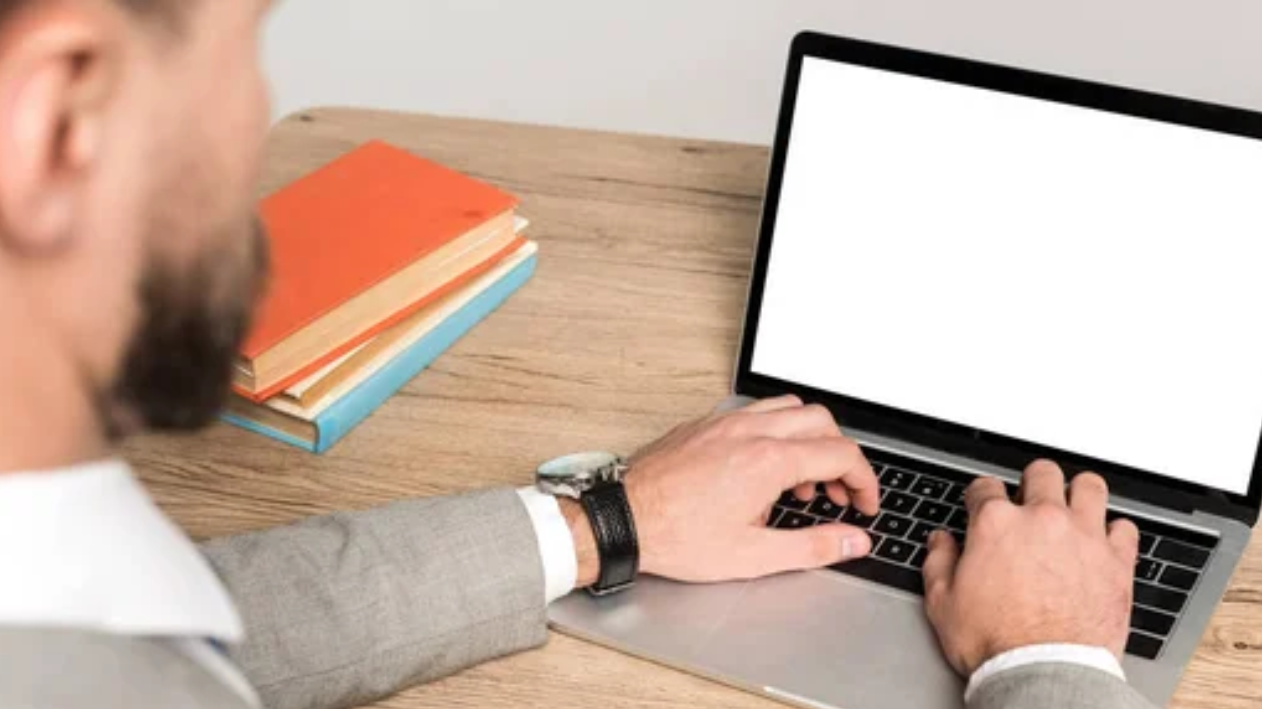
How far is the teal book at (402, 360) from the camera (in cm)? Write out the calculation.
Edges: (224, 421), (537, 257)
True size ~ 28.2 cm
Size in the image = sqrt((537 - 224)**2 + (421 - 257)**2) = 353 px
Focal length ~ 1870 px
Depth = focal length * true size / size in the image = 1870 * 28.2 / 353 = 149.4 cm
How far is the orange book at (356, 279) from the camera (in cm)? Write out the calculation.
Edges: (234, 382), (515, 198)
True size ~ 28.3 cm
Size in the image = sqrt((515 - 234)**2 + (382 - 198)**2) = 336 px
Depth = focal length * true size / size in the image = 1870 * 28.3 / 336 = 157.5 cm
